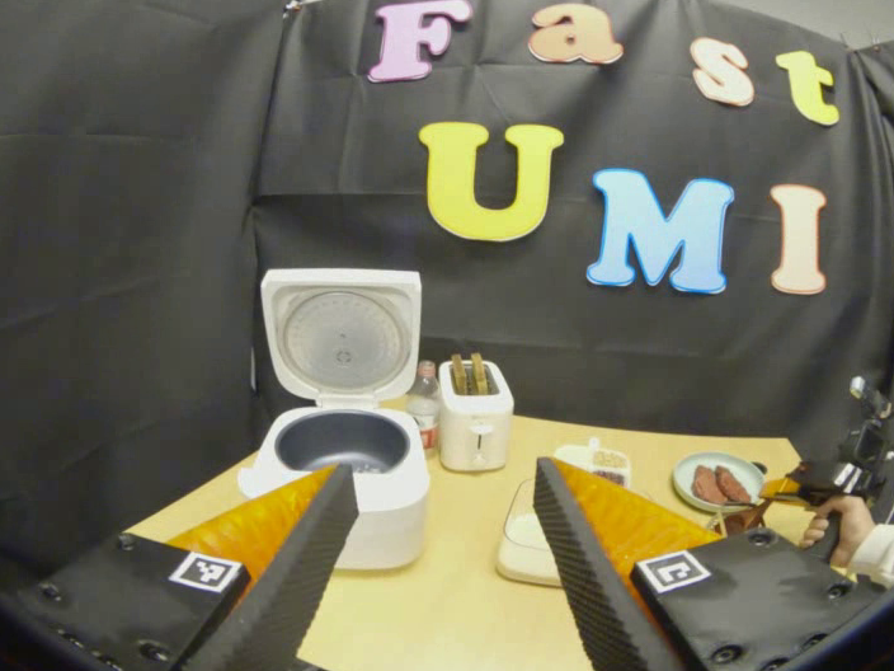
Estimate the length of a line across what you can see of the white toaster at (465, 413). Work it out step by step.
Real size ~ 14.3 cm
Edge pixels: (438, 413), (513, 413)
Size in pixels = 513 - 438 = 75 px
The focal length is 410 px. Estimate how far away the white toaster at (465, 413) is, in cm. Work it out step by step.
Depth = focal length * real size / size in pixels = 410 * 14.3 / 75 = 78.2 cm
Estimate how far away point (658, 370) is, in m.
0.95
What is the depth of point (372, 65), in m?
1.03
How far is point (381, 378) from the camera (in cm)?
69.2
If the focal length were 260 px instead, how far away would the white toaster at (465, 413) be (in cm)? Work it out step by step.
Depth = focal length * real size / size in pixels = 260 * 14.3 / 75 = 49.6 cm
